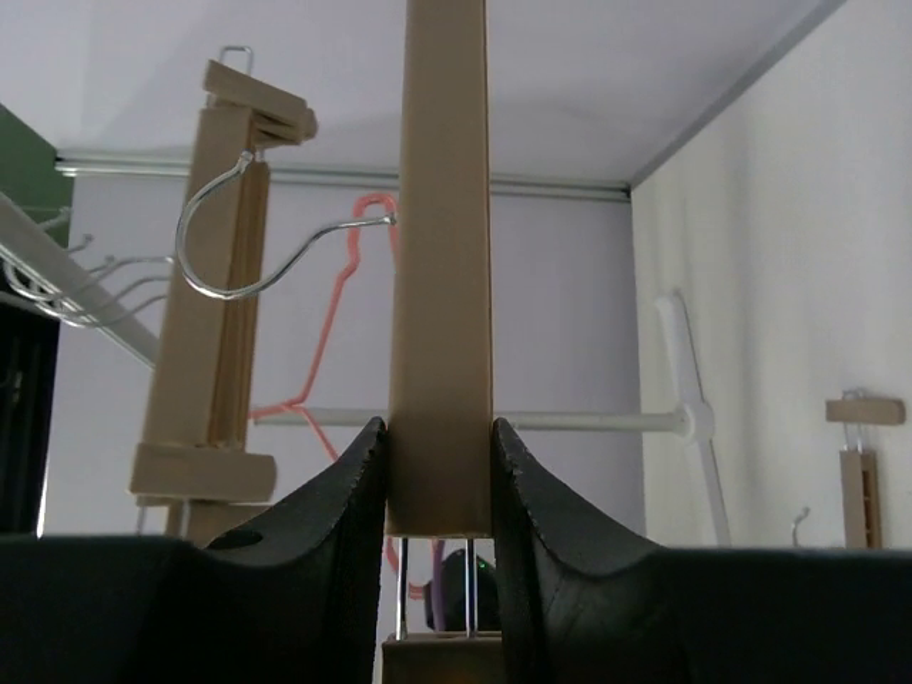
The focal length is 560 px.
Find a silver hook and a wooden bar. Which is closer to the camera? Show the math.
Silver hook: pixel (235, 171), depth ≈ 28.3 cm
Wooden bar: pixel (442, 413), depth ≈ 14.3 cm
Depths: 14.3 < 28.3
Closer: wooden bar
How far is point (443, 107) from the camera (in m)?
0.168
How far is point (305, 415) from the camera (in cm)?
61.8
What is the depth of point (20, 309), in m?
2.390
